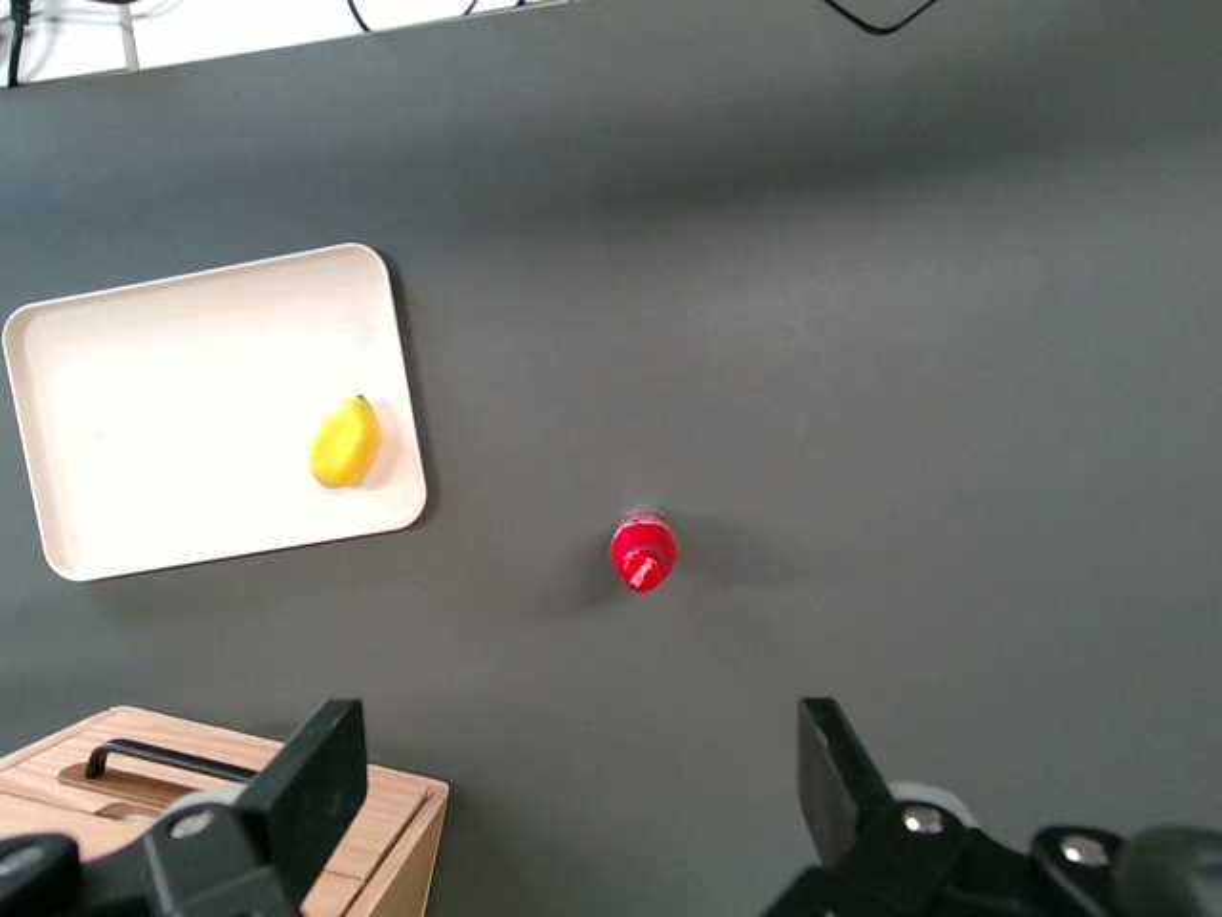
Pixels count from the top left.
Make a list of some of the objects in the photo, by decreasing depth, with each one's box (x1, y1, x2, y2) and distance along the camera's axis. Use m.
1. beige tray: [4, 245, 426, 581], 0.682 m
2. yellow fruit: [309, 395, 382, 489], 0.643 m
3. red bottle: [609, 508, 678, 592], 0.577 m
4. wooden box: [0, 707, 449, 917], 0.550 m

